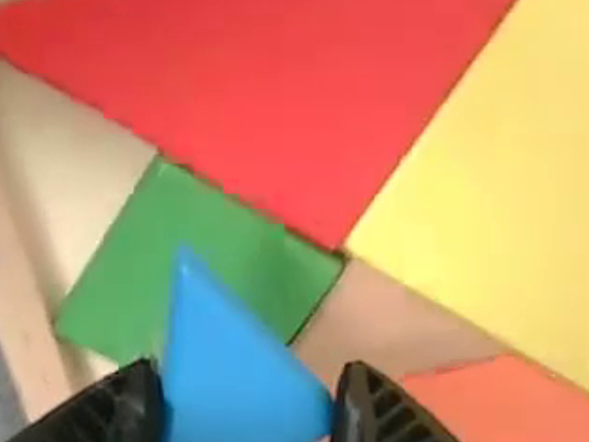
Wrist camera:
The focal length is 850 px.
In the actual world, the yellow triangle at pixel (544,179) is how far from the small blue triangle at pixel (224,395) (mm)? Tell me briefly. roughly 62 mm
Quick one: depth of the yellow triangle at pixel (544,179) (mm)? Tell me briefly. It's roughly 137 mm from the lens.
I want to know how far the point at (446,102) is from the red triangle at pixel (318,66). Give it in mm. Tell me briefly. The distance is about 20 mm.
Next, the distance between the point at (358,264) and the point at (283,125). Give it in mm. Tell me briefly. Close to 26 mm.
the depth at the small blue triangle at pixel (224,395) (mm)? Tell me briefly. Approximately 114 mm.
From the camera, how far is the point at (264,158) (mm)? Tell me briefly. Around 129 mm.
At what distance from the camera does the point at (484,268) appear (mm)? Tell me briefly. I'd estimate 141 mm.
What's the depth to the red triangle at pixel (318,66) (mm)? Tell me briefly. Roughly 126 mm.
